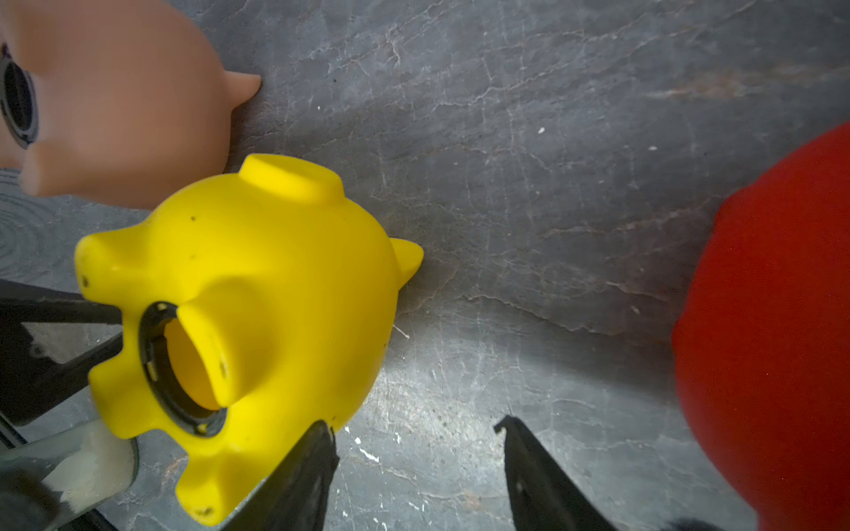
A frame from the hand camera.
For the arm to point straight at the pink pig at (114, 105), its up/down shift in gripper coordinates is 8.8 cm up.
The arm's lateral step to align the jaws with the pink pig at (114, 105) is 14.3 cm to the left.
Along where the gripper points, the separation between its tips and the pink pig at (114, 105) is 9.2 cm.
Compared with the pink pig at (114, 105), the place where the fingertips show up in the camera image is lower.
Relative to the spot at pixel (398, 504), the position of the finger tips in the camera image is higher.
